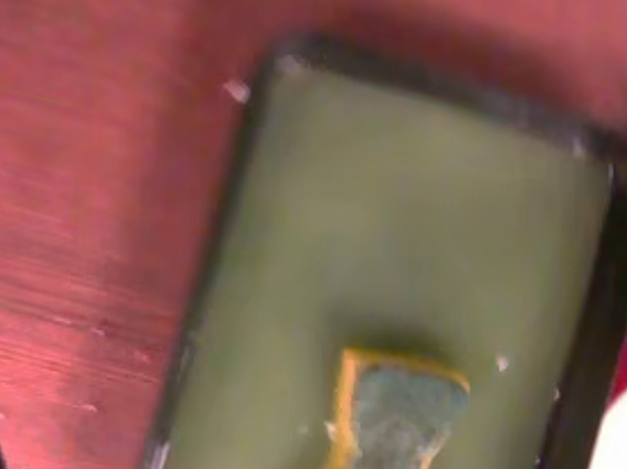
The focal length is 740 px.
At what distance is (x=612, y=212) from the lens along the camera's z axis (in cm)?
34.8

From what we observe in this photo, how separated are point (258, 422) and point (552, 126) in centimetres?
19.1

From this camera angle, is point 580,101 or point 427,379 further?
point 580,101

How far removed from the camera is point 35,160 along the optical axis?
1.106ft

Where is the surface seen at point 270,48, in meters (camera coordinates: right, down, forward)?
(-0.018, -0.078, 0.312)

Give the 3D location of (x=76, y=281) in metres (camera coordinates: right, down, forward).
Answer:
(-0.105, 0.021, 0.339)

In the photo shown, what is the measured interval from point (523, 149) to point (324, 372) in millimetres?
141

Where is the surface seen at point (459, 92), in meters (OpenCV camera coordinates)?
(0.066, -0.064, 0.327)

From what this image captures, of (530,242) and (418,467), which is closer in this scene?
(418,467)

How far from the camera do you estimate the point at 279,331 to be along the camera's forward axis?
13.45 inches

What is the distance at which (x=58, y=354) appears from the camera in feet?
1.11

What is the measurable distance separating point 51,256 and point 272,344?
106 millimetres

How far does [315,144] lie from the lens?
1.117ft

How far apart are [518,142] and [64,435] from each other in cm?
24.7

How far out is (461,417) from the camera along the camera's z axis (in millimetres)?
348

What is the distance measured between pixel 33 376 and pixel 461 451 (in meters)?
0.20

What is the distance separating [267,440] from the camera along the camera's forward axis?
1.123ft

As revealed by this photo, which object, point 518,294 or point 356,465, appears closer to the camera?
point 356,465

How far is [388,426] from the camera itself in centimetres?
32.1

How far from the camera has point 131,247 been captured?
34.1 centimetres

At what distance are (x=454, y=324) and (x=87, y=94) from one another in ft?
0.65
